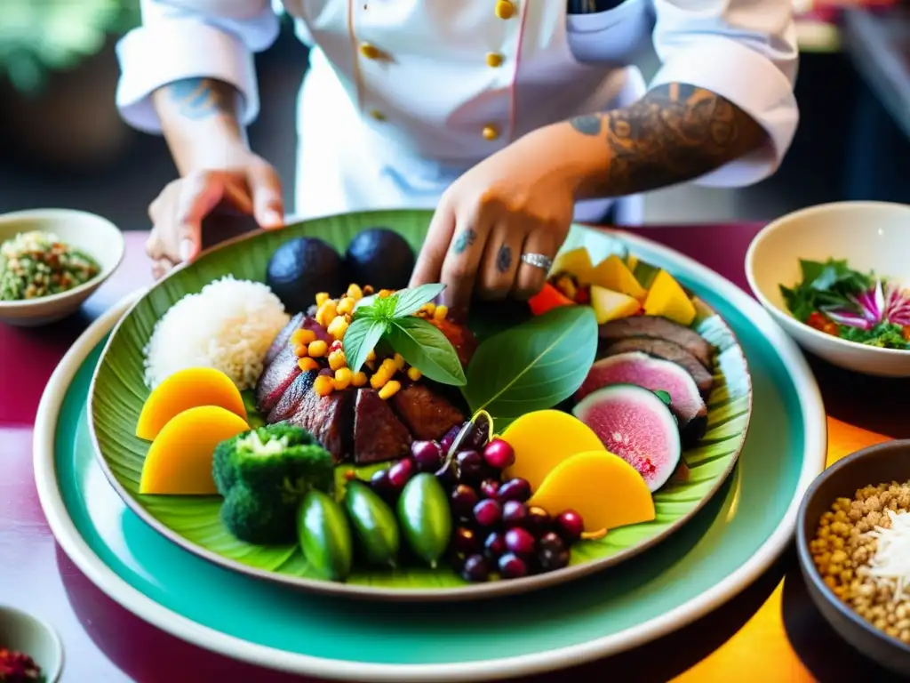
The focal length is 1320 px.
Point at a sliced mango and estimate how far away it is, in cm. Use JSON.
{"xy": [597, 491], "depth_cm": 77.2}
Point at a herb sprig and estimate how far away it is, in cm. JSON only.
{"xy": [403, 334], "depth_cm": 85.2}
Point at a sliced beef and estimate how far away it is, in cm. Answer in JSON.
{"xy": [659, 333], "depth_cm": 92.8}
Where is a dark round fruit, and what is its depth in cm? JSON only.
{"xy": [304, 271], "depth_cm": 96.7}
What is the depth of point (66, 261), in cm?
98.3
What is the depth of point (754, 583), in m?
0.771
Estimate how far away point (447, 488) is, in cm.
77.2
